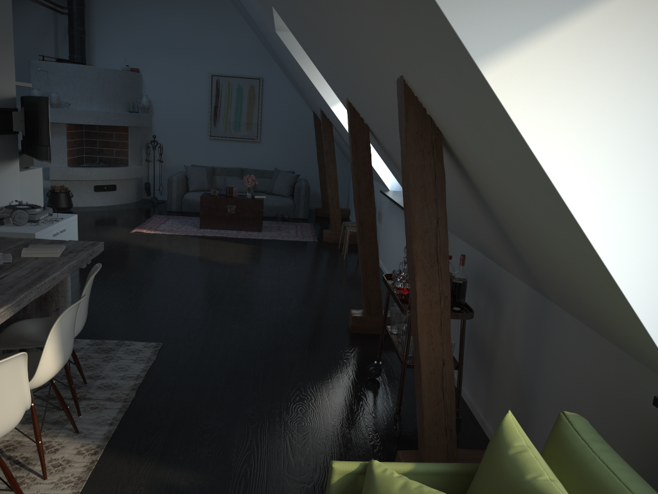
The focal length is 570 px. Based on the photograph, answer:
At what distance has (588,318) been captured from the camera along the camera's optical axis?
7.12 feet

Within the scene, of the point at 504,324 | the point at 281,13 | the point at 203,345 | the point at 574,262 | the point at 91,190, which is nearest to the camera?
the point at 574,262

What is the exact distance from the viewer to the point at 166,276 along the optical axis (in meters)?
5.92

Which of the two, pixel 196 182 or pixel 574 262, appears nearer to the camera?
pixel 574 262

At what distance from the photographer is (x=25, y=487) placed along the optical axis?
8.28 feet

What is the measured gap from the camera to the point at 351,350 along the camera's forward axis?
432 cm

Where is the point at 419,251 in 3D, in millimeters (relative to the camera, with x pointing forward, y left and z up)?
(2384, -378, -20)

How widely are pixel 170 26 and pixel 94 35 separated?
1.37 meters

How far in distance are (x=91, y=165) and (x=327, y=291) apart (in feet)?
19.8

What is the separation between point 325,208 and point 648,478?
8.65 m

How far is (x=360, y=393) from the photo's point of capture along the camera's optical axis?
3.63 meters

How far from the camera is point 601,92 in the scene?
148 cm

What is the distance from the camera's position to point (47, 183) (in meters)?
9.36

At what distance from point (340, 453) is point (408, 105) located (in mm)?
1793

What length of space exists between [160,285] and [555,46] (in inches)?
188

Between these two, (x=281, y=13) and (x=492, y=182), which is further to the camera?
(x=281, y=13)

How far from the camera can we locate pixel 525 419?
2.77m

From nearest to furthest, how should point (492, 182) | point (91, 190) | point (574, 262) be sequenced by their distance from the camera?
point (574, 262) → point (492, 182) → point (91, 190)

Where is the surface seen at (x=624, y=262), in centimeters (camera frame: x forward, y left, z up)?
(159, -82, -4)

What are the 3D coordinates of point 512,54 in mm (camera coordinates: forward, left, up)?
(1448, -466, 487)

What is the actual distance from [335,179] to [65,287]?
15.9 ft

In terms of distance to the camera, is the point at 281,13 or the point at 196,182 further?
the point at 196,182

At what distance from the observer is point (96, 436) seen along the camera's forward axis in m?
2.95
